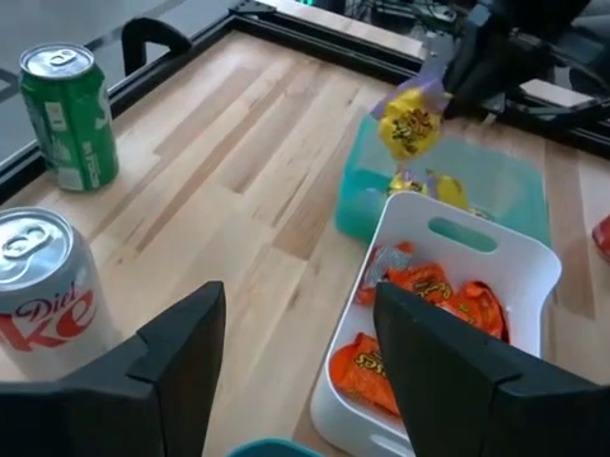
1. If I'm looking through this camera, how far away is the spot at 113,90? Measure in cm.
47 centimetres
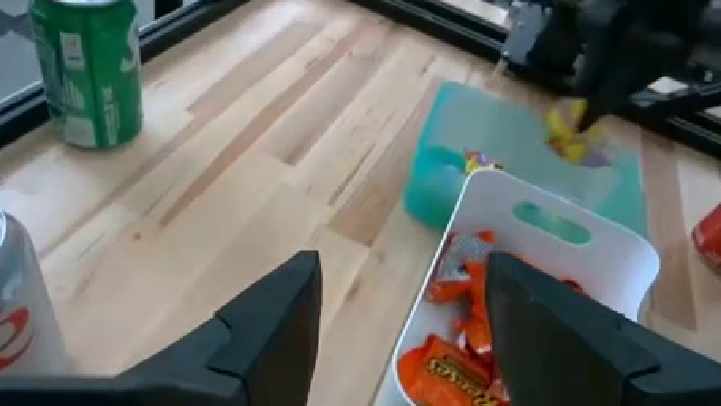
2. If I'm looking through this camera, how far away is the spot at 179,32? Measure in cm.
52 centimetres
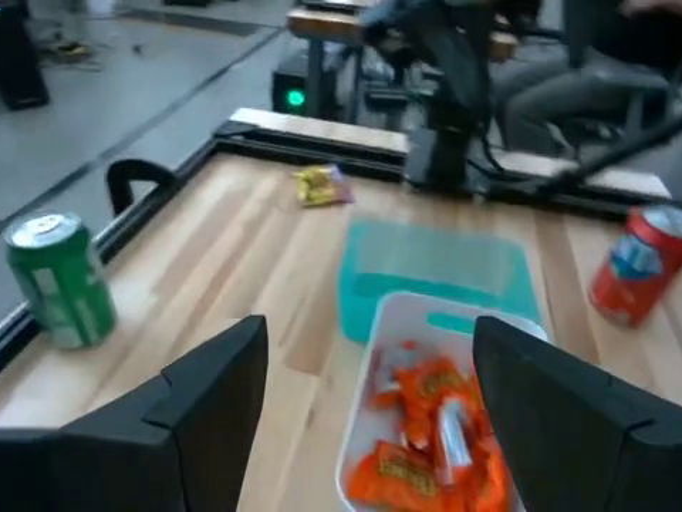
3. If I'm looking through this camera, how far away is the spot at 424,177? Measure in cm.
69 centimetres
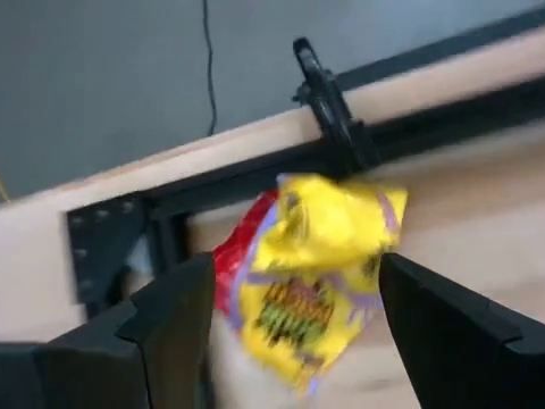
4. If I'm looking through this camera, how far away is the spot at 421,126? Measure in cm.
18 centimetres
